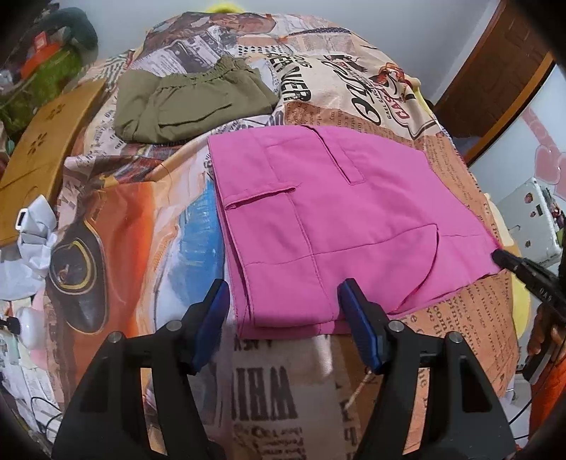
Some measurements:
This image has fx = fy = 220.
For the log: distance between the point at x=220, y=107 and the printed blanket at x=142, y=219, in millimeters? Answer in JSON.
Answer: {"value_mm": 195}
Which is closer: the printed blanket at x=142, y=219, the point at x=201, y=116? Answer in JSON.
Answer: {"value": "printed blanket at x=142, y=219"}
Is the point at x=177, y=215 more than 100 mm from where the picture was taken? Answer in JSON.
Answer: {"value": true}
At what distance from the camera does the point at x=278, y=180 appear, in millimeters? Answer in JSON.
Answer: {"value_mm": 154}
For this image, determine the depth of the point at x=220, y=107. [millimeters] Answer in JSON.
Answer: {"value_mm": 279}
Compute the depth of the point at x=224, y=339 in camera coordinates. [millimeters] Answer in JSON.
Answer: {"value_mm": 110}
Which has the larger distance to the camera, the point at x=129, y=188 or the point at x=189, y=120? Answer in JSON.
Answer: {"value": "point at x=189, y=120"}
Give the 3D distance separating the point at x=189, y=120 and the point at x=278, y=180. [millimeters] Answer in JSON.
Answer: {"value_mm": 215}
